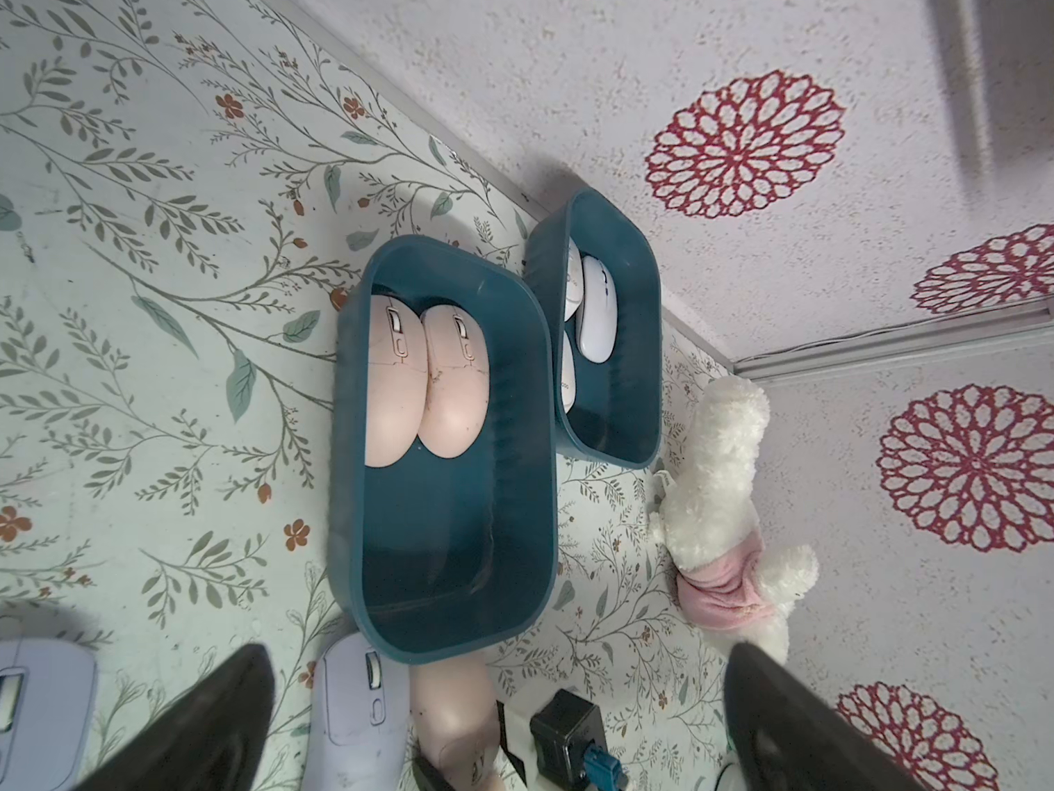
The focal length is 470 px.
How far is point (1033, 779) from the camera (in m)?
0.515
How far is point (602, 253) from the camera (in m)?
0.520
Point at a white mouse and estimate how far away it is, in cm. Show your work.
Location: (595, 324)
Opposite edges: (592, 361), (603, 264)
Size in the image = √((603 − 592)² + (361 − 264)²) = 98 px
Physical size ≈ 10.7 cm
Depth = focal length × physical size / size in the image = 470 × 10.7 / 98 = 51.3 cm
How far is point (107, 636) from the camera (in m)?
0.221
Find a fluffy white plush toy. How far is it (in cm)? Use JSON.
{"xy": [743, 582], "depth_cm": 48.2}
